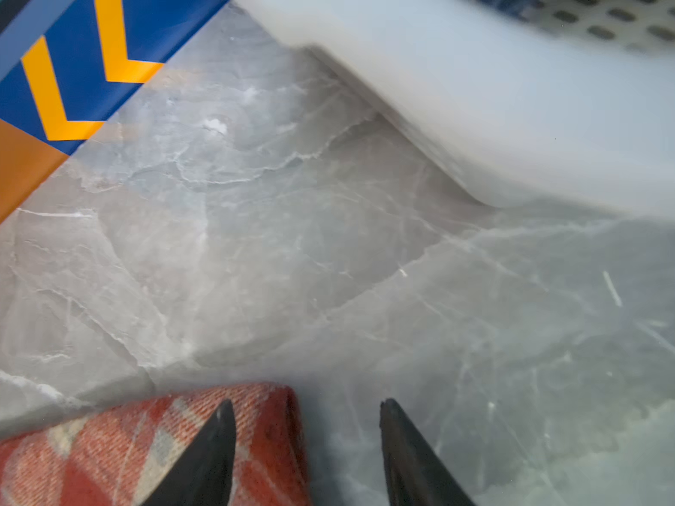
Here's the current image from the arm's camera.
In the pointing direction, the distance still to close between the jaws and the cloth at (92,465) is 1.0 in.
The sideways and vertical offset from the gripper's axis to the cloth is 4.4 in left and 2.9 in down.
